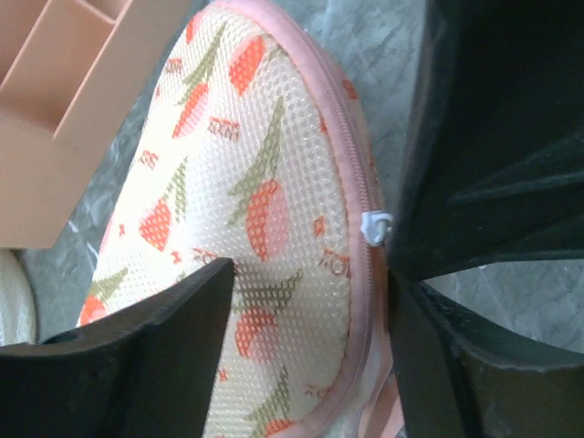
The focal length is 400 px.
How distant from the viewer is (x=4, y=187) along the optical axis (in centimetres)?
24.9

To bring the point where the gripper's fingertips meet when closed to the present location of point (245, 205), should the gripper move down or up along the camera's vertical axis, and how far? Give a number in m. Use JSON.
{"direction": "up", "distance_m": 0.023}

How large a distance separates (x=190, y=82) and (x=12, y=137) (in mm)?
138

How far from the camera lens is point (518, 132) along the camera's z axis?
6.5 centimetres

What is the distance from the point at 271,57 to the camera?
0.431ft

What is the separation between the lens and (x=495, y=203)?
0.260 ft

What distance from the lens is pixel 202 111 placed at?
0.159 m

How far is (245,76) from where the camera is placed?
14.1 centimetres

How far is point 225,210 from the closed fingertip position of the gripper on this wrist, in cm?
3.8

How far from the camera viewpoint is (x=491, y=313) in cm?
20.6

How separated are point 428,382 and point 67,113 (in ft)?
0.860

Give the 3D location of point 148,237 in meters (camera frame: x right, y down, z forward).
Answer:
(-0.064, 0.008, 0.181)

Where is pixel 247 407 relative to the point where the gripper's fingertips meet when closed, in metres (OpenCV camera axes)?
(-0.023, 0.056, 0.007)

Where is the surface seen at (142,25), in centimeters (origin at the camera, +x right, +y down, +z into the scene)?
(-9.8, -12.9, 26.9)

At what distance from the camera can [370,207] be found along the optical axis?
111 mm

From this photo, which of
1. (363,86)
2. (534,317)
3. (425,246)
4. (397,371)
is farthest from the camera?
(363,86)

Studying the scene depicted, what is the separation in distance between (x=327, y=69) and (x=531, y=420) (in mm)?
103

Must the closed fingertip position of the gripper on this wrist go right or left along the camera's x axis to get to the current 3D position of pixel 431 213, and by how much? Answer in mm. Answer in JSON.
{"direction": "right", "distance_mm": 25}

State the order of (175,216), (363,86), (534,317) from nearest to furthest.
(175,216) < (534,317) < (363,86)

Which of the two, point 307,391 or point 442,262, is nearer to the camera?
point 442,262

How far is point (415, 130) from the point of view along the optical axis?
0.071 metres

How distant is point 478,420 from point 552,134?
0.162ft

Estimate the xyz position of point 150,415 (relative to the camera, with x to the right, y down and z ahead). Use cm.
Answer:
(-2.9, 4.1, 8.3)

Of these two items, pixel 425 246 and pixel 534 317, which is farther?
pixel 534 317

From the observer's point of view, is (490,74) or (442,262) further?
(442,262)

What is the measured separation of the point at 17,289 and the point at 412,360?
296 millimetres

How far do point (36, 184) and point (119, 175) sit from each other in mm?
50
